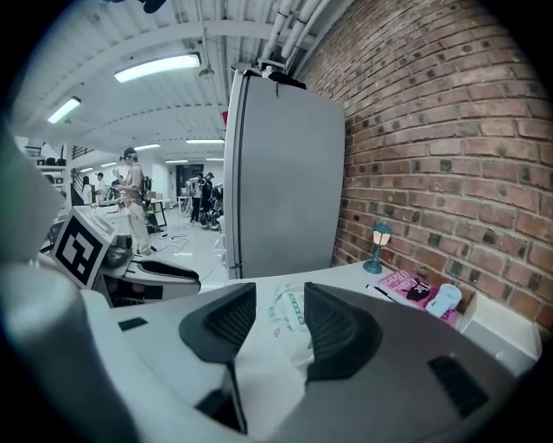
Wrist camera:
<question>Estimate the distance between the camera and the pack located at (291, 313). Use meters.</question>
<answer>0.220</answer>
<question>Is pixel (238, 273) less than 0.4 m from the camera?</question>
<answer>no</answer>
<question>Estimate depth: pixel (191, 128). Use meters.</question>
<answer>2.826</answer>
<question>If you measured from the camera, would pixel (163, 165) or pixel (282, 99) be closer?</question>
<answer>pixel (282, 99)</answer>
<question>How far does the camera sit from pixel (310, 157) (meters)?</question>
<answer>0.527</answer>
